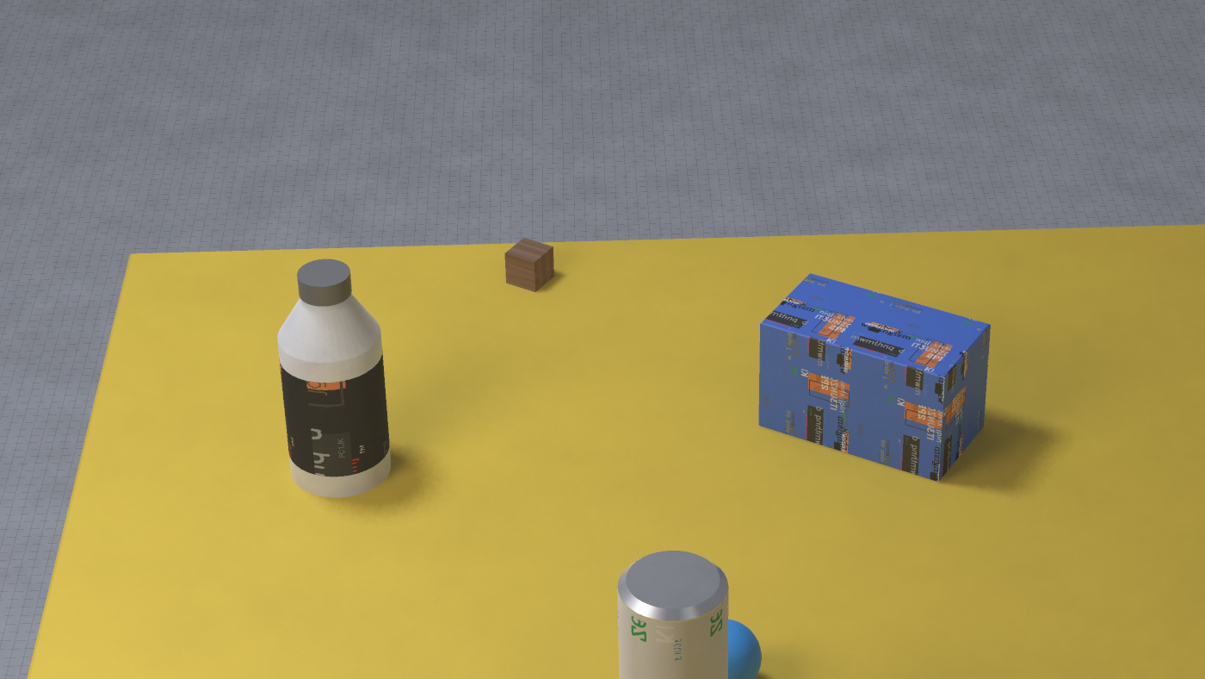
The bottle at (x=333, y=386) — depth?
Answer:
1.54 m
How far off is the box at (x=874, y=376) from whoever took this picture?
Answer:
1.57 m
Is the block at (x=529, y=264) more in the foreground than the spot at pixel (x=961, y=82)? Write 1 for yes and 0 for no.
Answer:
1
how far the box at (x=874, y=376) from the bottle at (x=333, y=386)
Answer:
0.31 m
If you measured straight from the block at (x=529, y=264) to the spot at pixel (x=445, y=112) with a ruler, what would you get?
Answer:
1.56 m
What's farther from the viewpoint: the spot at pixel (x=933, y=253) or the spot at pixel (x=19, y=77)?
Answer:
the spot at pixel (x=19, y=77)
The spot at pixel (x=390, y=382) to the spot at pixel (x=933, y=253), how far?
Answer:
0.38 m
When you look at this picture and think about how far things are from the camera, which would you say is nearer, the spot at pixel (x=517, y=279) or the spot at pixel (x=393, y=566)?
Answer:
the spot at pixel (x=393, y=566)
